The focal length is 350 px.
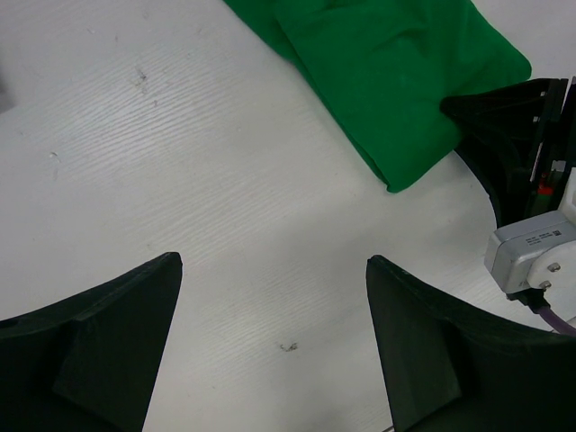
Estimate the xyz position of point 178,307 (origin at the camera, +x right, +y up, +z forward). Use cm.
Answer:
(-9.5, -7.7, 31.6)

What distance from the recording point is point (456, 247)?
34.9cm

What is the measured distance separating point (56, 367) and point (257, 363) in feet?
0.94

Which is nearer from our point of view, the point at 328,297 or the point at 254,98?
the point at 254,98

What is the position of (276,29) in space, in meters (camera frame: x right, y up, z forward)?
(-0.006, 0.160, 0.290)

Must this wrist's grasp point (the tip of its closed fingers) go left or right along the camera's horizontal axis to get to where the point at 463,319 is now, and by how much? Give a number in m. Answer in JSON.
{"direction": "right", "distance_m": 0.046}

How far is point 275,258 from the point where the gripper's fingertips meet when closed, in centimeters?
17.5

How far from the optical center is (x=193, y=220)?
30.7 centimetres

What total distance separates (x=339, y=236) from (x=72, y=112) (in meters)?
0.25

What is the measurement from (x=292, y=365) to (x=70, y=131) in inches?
11.25

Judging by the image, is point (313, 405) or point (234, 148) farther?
point (313, 405)

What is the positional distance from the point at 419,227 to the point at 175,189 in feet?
0.76

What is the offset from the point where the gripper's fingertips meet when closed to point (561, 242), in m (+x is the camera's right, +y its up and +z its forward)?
(0.157, 0.006, 0.040)

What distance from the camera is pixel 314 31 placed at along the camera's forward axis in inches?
11.34

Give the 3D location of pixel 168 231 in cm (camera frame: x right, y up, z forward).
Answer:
(-10.0, -0.9, 30.5)

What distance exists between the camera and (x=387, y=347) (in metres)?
0.12

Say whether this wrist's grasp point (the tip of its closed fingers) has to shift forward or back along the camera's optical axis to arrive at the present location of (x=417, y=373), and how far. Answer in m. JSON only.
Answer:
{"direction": "back", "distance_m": 0.058}

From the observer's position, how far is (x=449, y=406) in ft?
0.24

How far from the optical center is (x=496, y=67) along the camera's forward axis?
305 millimetres

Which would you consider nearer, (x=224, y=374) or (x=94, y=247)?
(x=94, y=247)

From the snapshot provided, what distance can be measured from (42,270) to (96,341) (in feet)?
0.86

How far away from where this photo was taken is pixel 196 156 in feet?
0.98

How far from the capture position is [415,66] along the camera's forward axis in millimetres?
297

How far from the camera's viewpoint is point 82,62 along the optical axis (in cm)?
27.6

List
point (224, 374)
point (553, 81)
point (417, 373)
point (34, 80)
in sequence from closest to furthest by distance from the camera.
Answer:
point (417, 373), point (553, 81), point (34, 80), point (224, 374)

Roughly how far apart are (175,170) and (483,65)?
0.919 ft

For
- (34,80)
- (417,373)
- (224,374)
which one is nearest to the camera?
(417,373)
